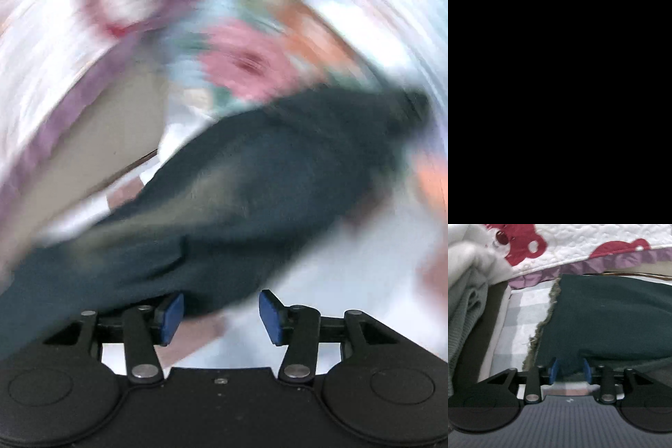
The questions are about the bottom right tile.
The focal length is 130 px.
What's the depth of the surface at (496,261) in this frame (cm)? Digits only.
19.7

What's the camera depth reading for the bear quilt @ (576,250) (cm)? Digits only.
29.1

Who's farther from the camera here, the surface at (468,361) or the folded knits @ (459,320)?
surface at (468,361)

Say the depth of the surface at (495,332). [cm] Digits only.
23.7

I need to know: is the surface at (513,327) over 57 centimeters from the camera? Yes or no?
No

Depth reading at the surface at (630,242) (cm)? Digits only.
24.4

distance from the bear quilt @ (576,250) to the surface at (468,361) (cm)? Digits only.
34.9

